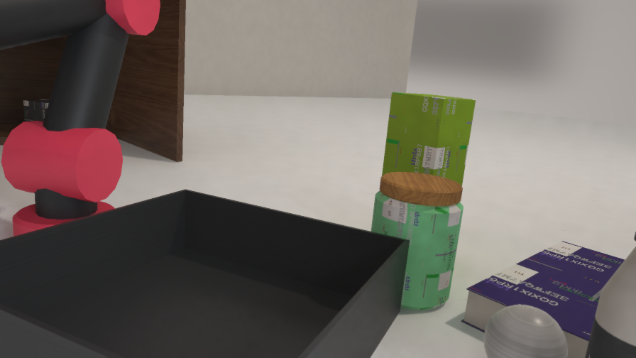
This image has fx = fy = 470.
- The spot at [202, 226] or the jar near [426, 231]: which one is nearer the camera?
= jar near [426, 231]
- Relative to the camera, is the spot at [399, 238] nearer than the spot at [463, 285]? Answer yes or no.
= Yes
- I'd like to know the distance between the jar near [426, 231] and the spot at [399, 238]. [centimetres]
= 2.5
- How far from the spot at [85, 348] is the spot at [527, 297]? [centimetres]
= 35.2
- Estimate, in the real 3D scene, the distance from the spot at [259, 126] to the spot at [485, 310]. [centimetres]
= 138.1
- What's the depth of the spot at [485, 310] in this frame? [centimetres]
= 41.2
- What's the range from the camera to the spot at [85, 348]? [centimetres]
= 22.8
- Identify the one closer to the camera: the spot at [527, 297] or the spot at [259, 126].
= spot at [527, 297]
